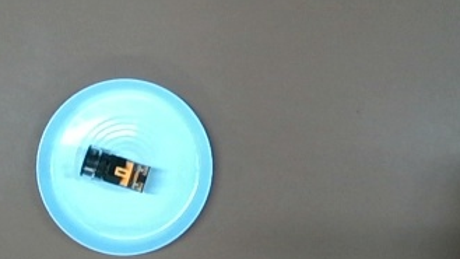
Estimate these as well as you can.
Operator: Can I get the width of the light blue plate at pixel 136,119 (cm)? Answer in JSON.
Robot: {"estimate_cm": 18.6}
